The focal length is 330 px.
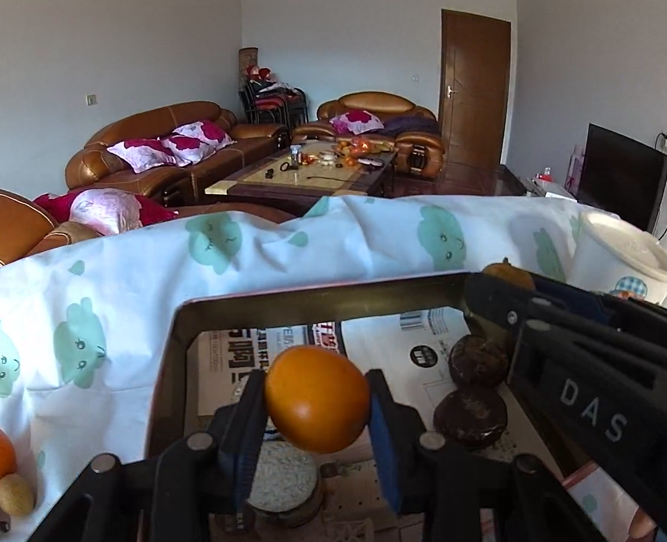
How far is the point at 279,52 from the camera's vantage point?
3635mm

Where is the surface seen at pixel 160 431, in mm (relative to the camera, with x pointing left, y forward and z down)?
(74, 114, 68)

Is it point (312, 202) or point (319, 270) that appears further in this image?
point (312, 202)

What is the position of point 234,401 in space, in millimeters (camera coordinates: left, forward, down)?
(56, 170, 73)

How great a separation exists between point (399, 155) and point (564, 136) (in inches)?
64.98

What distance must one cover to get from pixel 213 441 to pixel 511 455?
0.155m

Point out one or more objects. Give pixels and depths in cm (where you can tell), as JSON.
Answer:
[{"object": "small yellow-green fruit", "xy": [15, 494]}, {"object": "metal tray", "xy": [326, 298], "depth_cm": 19.8}]

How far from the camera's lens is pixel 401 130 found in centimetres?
319.2

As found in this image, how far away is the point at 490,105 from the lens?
3.507 meters

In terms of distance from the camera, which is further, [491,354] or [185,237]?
[185,237]

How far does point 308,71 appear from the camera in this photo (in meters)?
3.720

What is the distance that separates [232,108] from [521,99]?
3.625 m

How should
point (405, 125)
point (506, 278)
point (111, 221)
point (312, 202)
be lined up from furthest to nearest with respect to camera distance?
point (405, 125) → point (312, 202) → point (111, 221) → point (506, 278)

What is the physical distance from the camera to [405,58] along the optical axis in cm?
342.6

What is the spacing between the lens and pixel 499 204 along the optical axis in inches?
11.36

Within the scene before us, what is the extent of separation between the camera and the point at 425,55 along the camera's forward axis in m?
3.360

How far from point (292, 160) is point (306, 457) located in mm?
1837

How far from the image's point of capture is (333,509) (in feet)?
0.397
